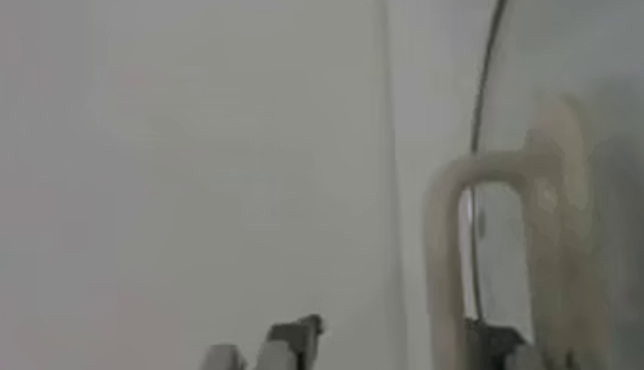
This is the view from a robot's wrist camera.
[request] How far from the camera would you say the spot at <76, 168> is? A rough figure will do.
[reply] ~488mm.
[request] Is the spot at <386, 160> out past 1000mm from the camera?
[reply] No.
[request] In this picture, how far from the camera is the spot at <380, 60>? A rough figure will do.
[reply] ~494mm.
